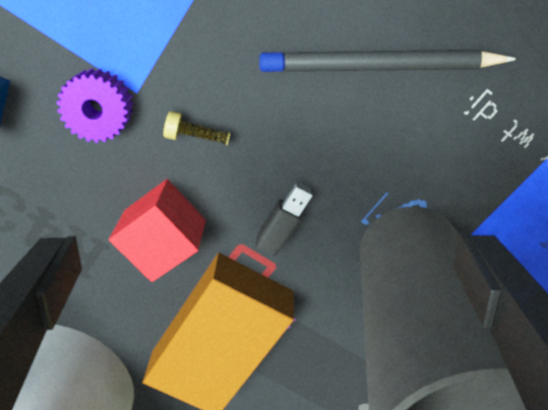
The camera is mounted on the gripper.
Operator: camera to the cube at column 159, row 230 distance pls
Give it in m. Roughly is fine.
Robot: 0.24
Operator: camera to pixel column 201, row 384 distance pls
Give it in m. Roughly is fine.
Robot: 0.28
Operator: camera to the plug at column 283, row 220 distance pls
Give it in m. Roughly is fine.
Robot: 0.25
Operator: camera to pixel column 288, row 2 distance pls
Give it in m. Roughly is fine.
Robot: 0.22
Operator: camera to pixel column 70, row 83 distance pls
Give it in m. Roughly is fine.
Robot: 0.22
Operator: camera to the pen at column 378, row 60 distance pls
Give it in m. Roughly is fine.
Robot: 0.22
